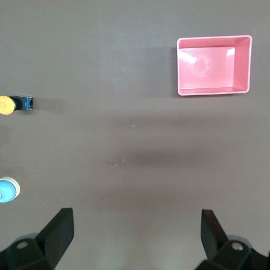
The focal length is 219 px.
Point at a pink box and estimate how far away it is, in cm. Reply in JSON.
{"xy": [215, 65], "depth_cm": 49.2}
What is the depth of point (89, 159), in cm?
54.7
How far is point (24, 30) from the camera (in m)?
0.47
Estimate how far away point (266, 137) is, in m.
0.53
